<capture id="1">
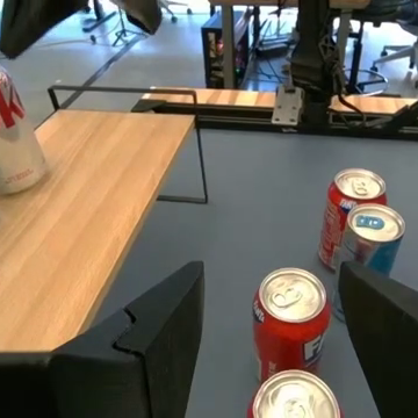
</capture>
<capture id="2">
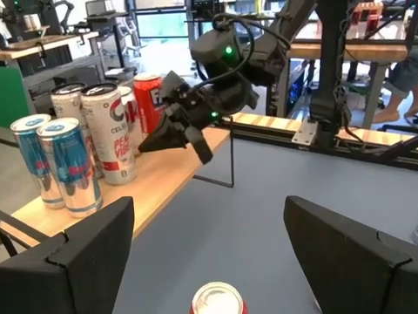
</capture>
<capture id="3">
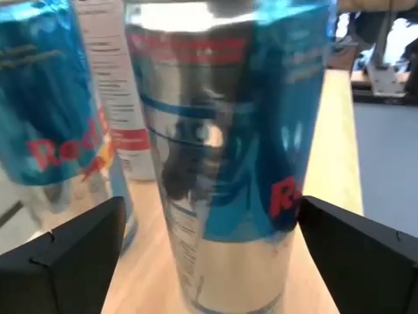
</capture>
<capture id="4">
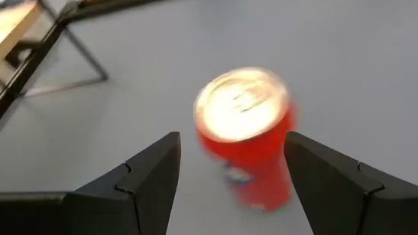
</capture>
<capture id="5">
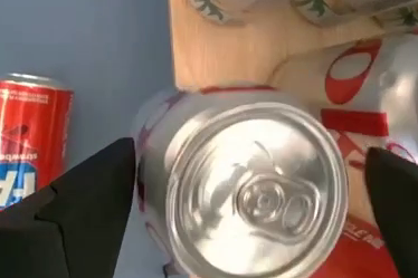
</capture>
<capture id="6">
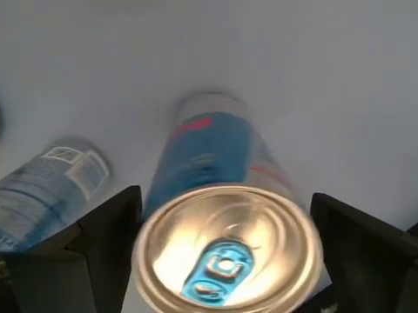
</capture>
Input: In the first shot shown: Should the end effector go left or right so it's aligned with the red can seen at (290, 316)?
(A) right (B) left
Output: (A)
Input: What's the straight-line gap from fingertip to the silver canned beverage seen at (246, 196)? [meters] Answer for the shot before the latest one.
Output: 0.020 m
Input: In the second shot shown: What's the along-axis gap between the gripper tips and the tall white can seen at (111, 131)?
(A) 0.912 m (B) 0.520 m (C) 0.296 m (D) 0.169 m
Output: (C)
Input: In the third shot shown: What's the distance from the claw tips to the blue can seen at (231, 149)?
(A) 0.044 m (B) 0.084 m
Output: (A)
